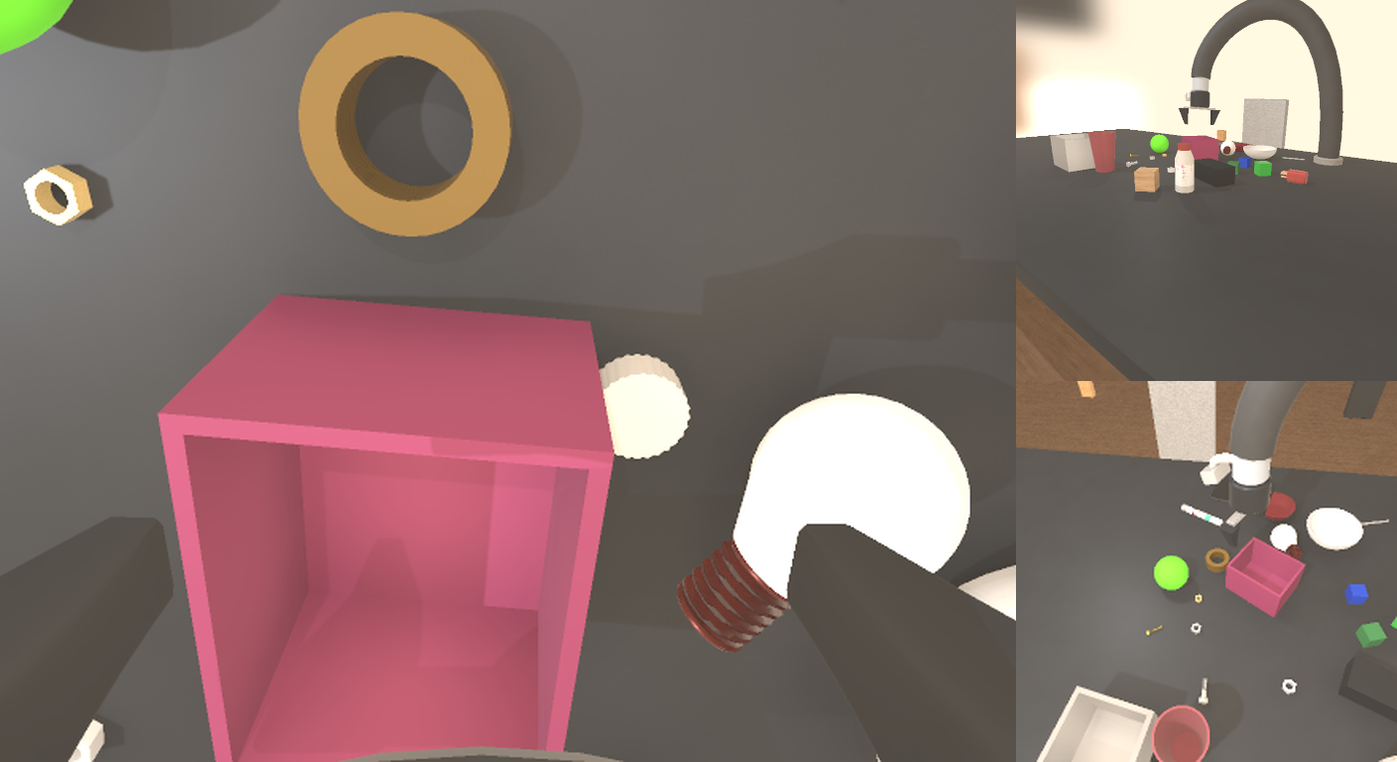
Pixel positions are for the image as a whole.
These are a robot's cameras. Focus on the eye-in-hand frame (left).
Quick one: is the nut near (x=47, y=200) leftward of the tool tip? (Y/N)

Y

Quick one: is the roll of tape near (x=343, y=145) leftward of the tool tip? (Y/N)

Y

Quick one: is the cap near (x=643, y=406) leftward of the tool tip? (Y/N)

N

Quick one: is the bulb near (x=829, y=482) leftward of the tool tip? (Y/N)

N

Quick one: is the bin near (x=389, y=546) leftward of the tool tip? (Y/N)

Y

How far does the camera sit from the roll of tape near (x=343, y=145), in inches?

about 6.6 in

If the gripper moves 7 in in the direction it points, is it still short of the bin near (x=389, y=546), or not? (Y/N)

N

